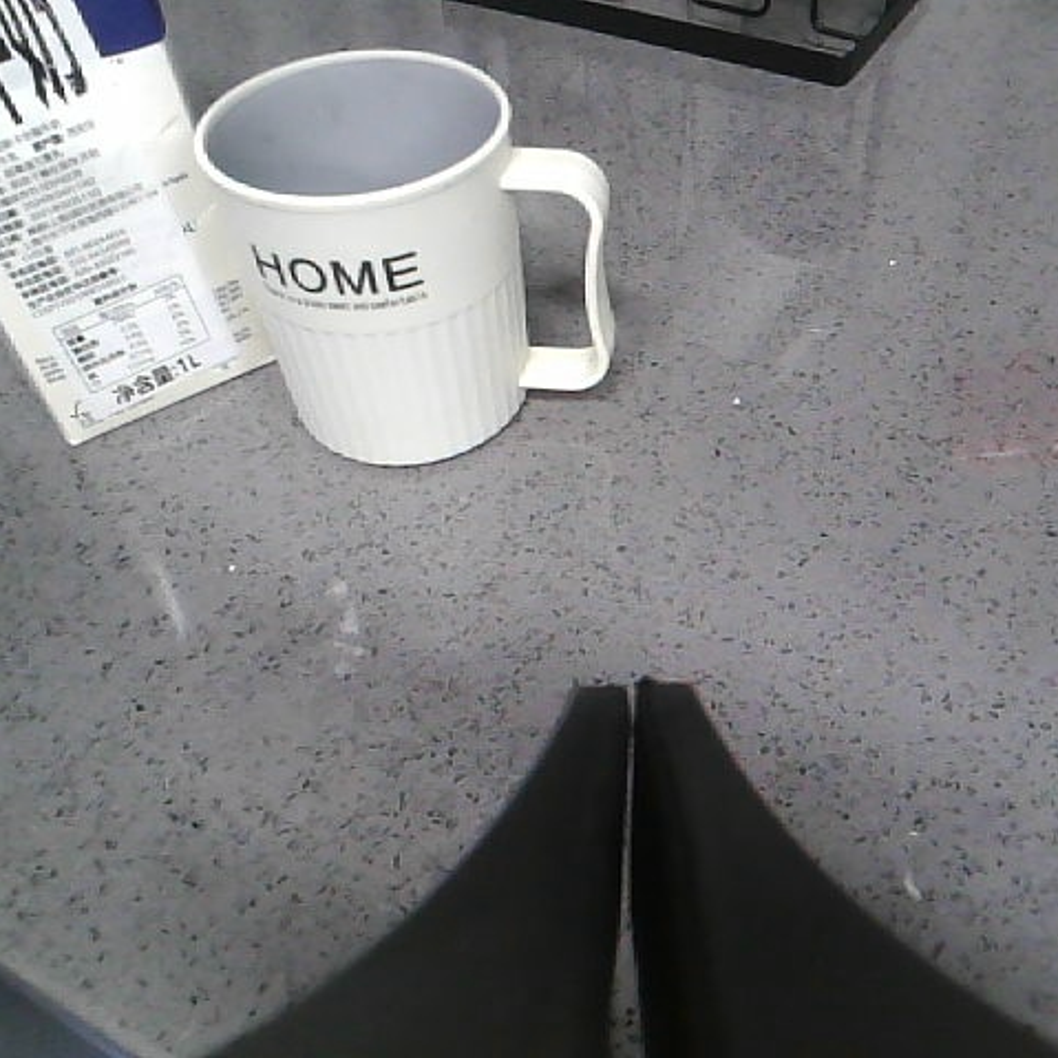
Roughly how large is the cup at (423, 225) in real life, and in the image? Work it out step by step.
Actual size ≈ 11.9 cm
Edges: (356, 51), (501, 429)
Size in the image = √((501 − 356)² + (429 − 51)²) = 405 px
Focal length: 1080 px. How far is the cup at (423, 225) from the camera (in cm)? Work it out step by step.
Depth = focal length × actual size ÷ size in the image = 1080 × 11.9 ÷ 405 = 31.7 cm
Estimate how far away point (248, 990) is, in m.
0.233
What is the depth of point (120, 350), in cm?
33.3
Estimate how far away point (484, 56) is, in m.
0.500
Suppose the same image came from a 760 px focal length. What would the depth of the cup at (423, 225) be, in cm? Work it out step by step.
Depth = focal length × actual size ÷ size in the image = 760 × 11.9 ÷ 405 = 22.3 cm
